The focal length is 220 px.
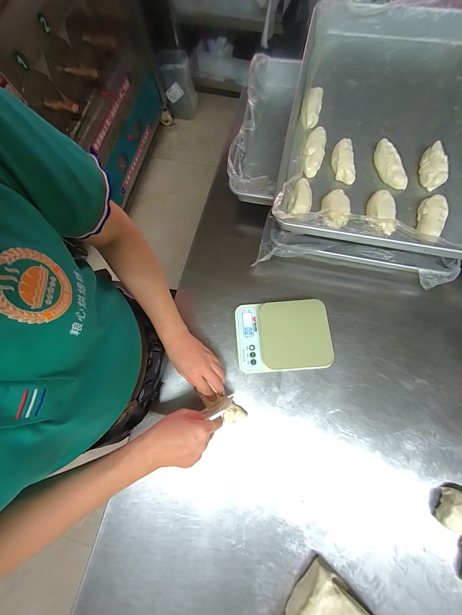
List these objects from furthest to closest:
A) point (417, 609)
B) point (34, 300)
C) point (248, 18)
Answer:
point (248, 18)
point (417, 609)
point (34, 300)

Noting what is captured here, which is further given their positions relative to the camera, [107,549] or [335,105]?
[335,105]

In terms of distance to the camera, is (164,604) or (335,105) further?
(335,105)

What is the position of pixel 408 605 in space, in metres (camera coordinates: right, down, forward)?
(0.304, 0.510, 0.373)

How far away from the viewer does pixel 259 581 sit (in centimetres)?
38.6

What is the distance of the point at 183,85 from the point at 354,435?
2207mm

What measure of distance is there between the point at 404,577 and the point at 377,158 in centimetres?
77.7

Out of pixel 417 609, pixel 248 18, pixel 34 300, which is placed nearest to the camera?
pixel 34 300

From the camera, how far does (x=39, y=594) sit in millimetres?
1060

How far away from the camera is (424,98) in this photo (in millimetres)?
492

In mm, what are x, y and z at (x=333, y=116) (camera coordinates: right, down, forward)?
(235, -440, 501)

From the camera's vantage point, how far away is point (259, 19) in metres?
1.261

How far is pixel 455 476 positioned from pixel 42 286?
703 millimetres

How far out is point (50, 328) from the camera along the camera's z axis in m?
0.170

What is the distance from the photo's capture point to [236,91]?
168.6 centimetres

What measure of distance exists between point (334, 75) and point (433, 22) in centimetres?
23.2

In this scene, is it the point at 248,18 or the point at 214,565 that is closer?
the point at 214,565

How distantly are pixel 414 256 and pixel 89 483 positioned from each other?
2.302 ft

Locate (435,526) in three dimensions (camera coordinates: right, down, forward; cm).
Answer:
(37.7, 40.5, 40.3)

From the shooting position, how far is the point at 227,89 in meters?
1.721

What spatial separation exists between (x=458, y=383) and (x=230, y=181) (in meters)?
0.635

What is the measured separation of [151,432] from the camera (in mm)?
321

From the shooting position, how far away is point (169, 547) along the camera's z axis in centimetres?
40.3
